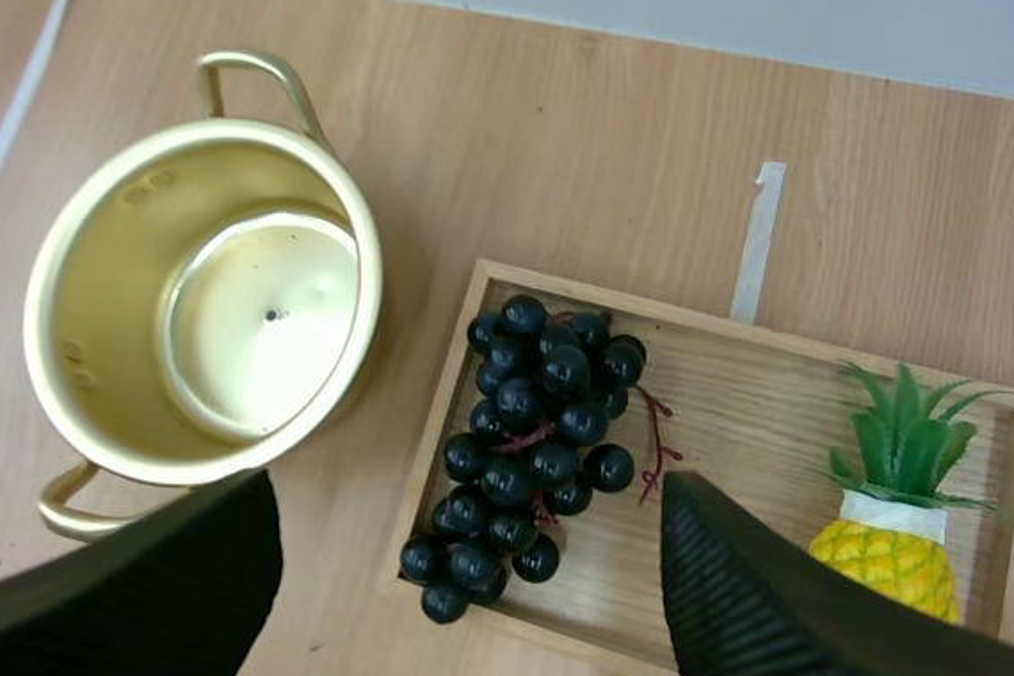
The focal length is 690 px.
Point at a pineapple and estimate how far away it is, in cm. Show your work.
Location: (885, 539)
Edges: (830, 474), (989, 506)
Span in the image = sqrt((989 - 830)^2 + (506 - 474)^2) = 162 px
Actual span: about 6.0 cm
Distance from the camera = focal length * actual span / span in the image = 690 * 6.0 / 162 = 25.6 cm
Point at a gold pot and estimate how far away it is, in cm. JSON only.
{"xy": [205, 296], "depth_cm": 37.3}
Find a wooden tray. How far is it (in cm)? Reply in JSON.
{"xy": [753, 394], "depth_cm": 32.2}
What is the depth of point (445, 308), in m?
0.361
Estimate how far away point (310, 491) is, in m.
0.348
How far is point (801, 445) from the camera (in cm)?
31.4
